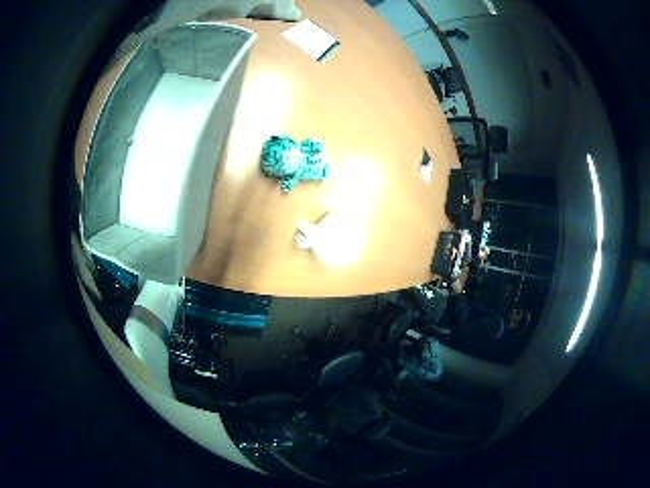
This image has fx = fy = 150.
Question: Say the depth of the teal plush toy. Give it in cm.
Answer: 26.5 centimeters

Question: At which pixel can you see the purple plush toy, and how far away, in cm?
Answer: This image doesn't seem to have a purple plush toy in it.

